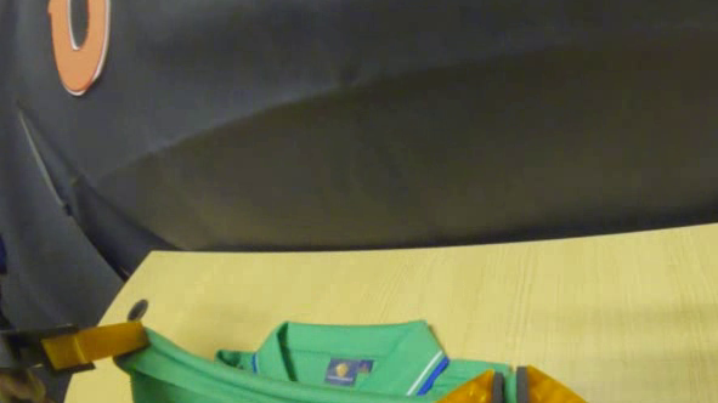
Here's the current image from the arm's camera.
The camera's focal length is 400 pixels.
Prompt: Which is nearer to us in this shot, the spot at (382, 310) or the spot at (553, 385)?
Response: the spot at (553, 385)

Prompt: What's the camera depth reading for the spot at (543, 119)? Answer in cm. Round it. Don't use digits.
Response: twenty-two centimetres

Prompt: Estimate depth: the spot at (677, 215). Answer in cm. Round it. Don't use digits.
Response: twenty-three centimetres

